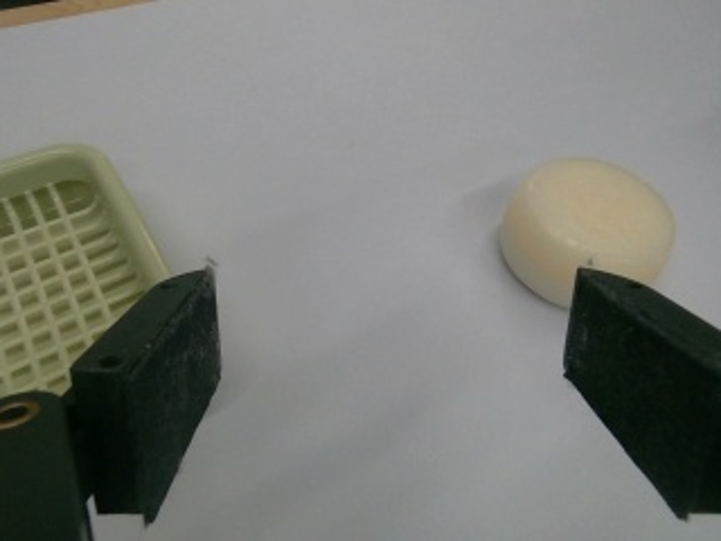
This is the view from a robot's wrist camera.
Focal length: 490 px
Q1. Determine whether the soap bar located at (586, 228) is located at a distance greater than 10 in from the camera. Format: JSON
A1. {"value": false}

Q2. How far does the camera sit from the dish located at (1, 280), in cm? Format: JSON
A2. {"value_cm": 17.6}

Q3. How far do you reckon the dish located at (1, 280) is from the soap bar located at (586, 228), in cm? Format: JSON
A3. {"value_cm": 22.4}

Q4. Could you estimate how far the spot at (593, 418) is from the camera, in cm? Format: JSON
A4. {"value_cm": 18.3}

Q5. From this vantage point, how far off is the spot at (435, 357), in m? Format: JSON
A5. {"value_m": 0.193}

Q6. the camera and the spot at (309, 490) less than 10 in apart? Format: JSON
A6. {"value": true}

